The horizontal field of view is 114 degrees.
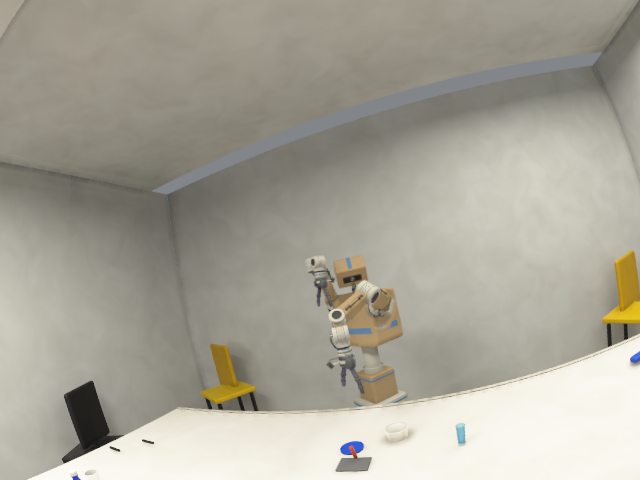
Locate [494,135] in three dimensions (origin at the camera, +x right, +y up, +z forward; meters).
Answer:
(1.719, 1.030, 2.723)

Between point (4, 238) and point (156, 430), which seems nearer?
point (156, 430)

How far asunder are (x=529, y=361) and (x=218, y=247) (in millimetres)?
3639

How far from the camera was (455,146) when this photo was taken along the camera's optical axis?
112.37 inches

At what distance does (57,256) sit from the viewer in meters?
2.296

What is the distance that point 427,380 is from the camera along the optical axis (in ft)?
9.384

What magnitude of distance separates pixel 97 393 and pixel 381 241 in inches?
124.92

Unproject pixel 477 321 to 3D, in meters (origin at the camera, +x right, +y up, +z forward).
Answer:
(1.500, -0.776, 2.735)

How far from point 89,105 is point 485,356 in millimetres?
3995

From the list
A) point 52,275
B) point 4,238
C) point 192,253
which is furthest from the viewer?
point 192,253

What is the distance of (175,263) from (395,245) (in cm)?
276.3

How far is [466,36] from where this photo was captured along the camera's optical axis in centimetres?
194.9

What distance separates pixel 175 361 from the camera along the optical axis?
3.411 meters

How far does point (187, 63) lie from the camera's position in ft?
5.729

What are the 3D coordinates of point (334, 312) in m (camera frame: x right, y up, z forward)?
(0.059, -0.295, 1.282)

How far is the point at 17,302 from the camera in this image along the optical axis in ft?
5.888

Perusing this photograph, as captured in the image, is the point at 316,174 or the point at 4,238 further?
the point at 316,174

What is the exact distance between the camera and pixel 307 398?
3.262m

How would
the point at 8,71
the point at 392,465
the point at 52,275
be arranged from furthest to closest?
1. the point at 52,275
2. the point at 8,71
3. the point at 392,465

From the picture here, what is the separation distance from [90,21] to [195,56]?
737 millimetres

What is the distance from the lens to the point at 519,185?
103.87 inches

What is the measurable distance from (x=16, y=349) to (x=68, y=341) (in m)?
0.555

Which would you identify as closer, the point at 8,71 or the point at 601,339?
the point at 8,71
